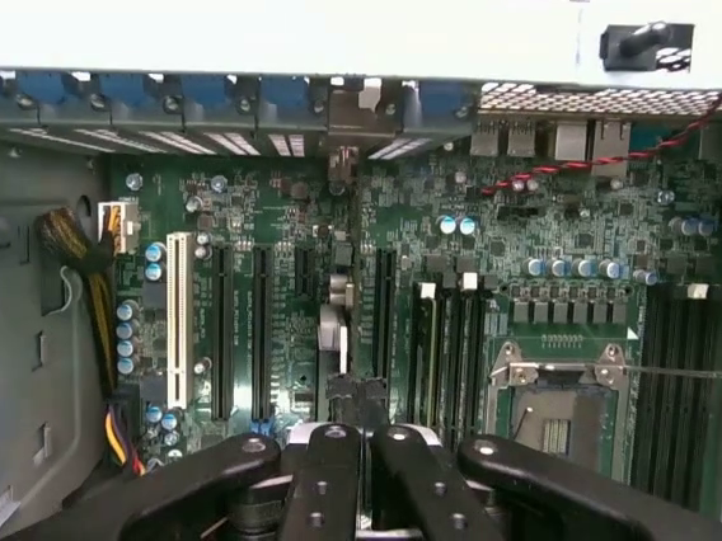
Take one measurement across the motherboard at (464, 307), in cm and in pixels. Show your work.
Actual size ≈ 31.6 cm
Edge pixels: (115, 281), (721, 327)
Apparent size = √((721 - 115)² + (327 - 281)²) = 608 px
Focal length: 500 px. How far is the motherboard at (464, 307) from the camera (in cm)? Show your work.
Distance from the camera = focal length · actual size / apparent size = 500 · 31.6 / 608 = 26.0 cm
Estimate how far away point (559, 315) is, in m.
0.254
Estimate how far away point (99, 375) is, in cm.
24.9
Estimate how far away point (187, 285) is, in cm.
24.3
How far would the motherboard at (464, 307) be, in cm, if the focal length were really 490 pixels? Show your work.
Distance from the camera = focal length · actual size / apparent size = 490 · 31.6 / 608 = 25.5 cm
